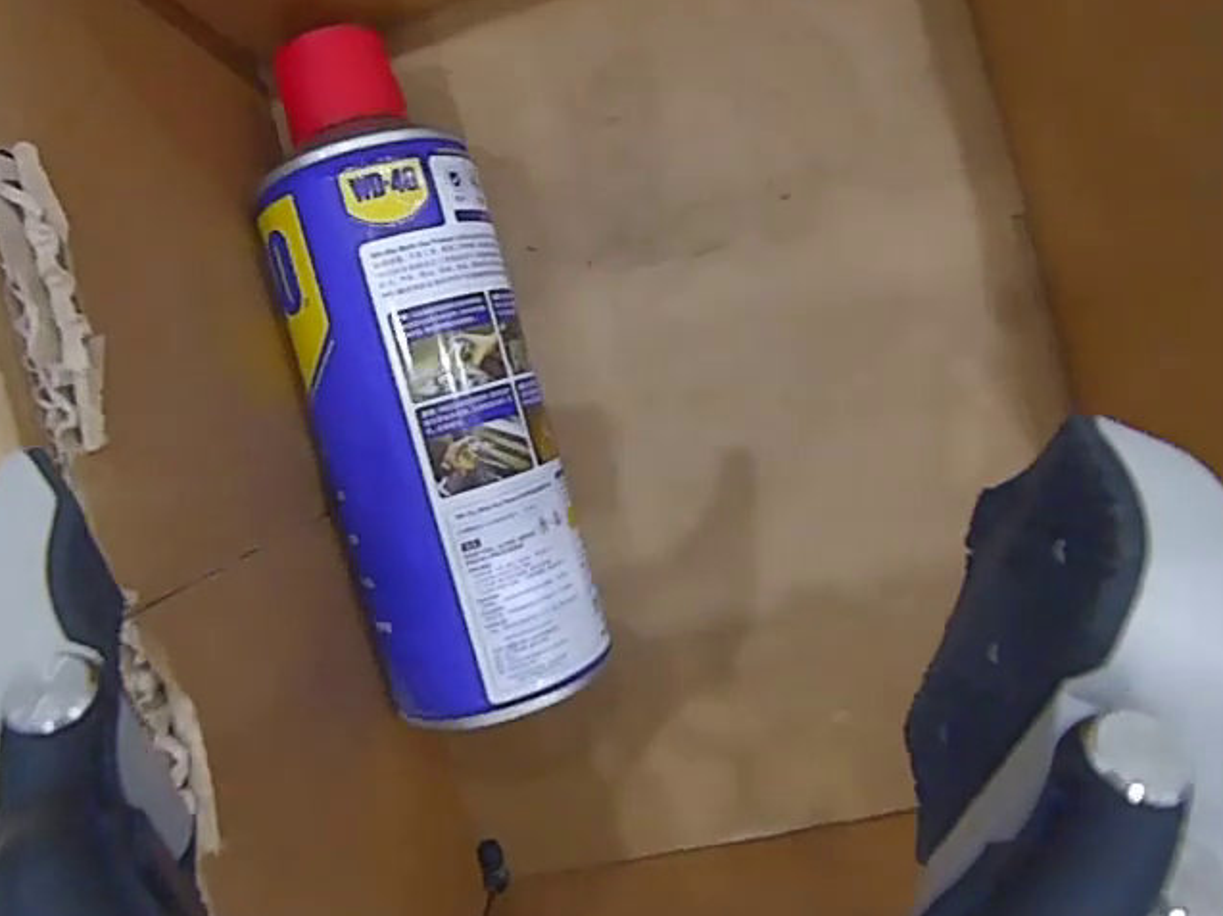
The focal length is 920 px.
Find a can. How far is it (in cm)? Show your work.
Location: (438, 431)
Endpoints: (320, 29), (511, 719)
Apparent size = √((511 − 320)² + (719 − 29)²) = 716 px
Physical size ≈ 19.2 cm
Depth = focal length × physical size / apparent size = 920 × 19.2 / 716 = 24.7 cm
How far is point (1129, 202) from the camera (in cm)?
21.4
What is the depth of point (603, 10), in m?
0.285
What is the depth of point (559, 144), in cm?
28.9
